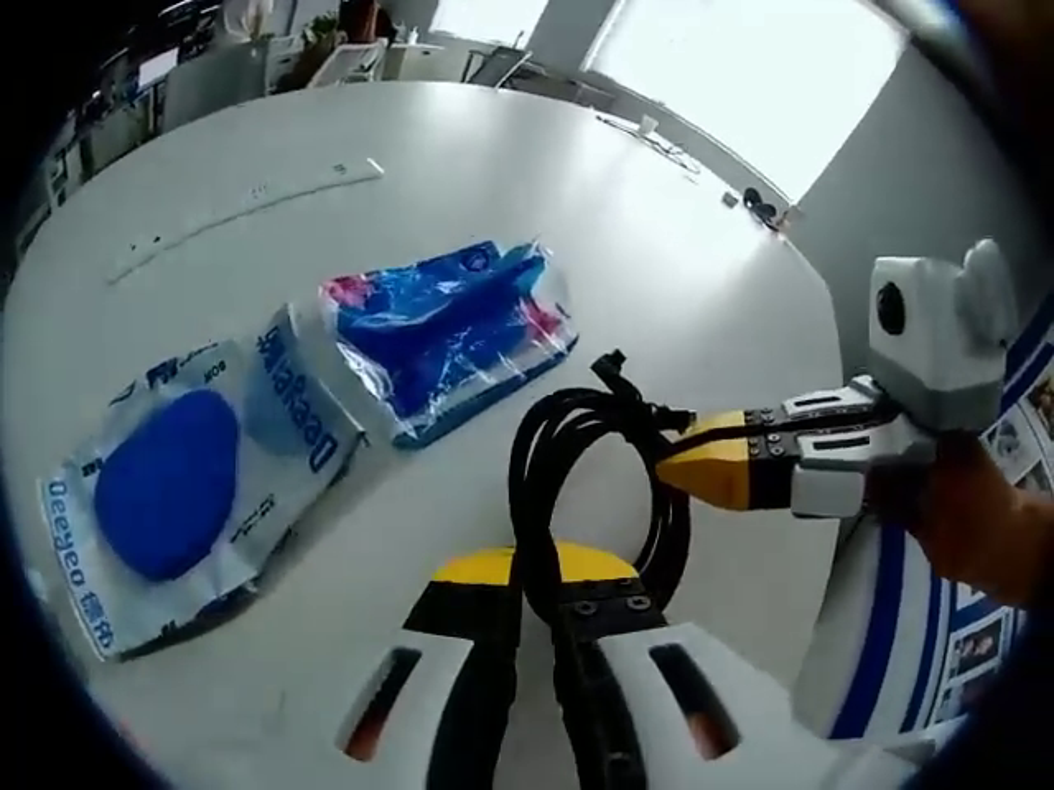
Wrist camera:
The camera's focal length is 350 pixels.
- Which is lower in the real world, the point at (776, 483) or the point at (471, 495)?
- the point at (471, 495)
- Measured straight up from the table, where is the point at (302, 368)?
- 0.030m
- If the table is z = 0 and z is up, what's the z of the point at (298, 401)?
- 0.026m
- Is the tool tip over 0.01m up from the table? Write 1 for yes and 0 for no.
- 1
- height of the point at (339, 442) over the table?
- 0.031m
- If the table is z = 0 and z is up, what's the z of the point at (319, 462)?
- 0.025m
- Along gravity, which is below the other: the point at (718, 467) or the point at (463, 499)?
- the point at (463, 499)
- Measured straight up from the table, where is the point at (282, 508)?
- 0.018m
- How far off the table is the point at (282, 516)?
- 0.019m
